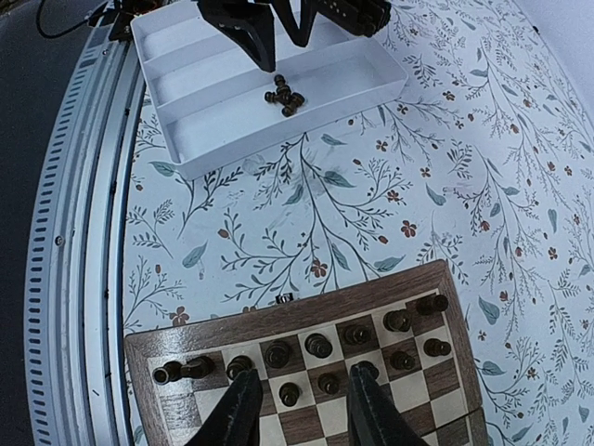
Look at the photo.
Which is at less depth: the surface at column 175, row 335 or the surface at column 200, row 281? It looks like the surface at column 175, row 335 is nearer.
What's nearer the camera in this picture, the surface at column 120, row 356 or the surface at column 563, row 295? the surface at column 120, row 356
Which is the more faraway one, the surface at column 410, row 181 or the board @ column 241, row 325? The surface at column 410, row 181 lies farther out.
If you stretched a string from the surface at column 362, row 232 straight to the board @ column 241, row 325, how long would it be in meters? About 0.137 metres, straight-line.
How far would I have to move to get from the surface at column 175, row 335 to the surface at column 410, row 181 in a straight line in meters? ~0.263 metres
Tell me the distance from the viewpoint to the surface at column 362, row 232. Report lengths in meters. That's 0.290 metres.
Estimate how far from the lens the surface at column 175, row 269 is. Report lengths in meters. 0.270 metres or so.
